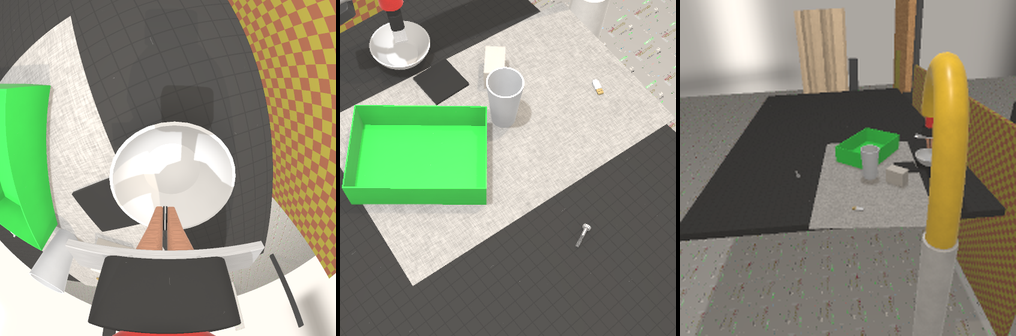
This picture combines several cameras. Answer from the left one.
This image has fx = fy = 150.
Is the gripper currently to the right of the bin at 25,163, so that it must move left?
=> yes
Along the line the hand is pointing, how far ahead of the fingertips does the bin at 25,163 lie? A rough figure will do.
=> 2 cm or so.
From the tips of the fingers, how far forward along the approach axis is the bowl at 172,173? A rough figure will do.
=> Still 6 cm.
